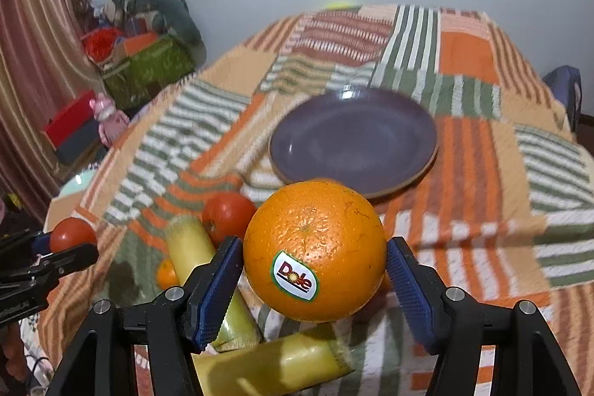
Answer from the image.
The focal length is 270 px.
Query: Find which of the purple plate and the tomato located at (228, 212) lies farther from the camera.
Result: I think the purple plate.
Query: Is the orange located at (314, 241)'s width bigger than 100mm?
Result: No
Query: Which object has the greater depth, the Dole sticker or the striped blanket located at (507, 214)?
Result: The striped blanket is farther.
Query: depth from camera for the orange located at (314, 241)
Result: It's 97mm away.
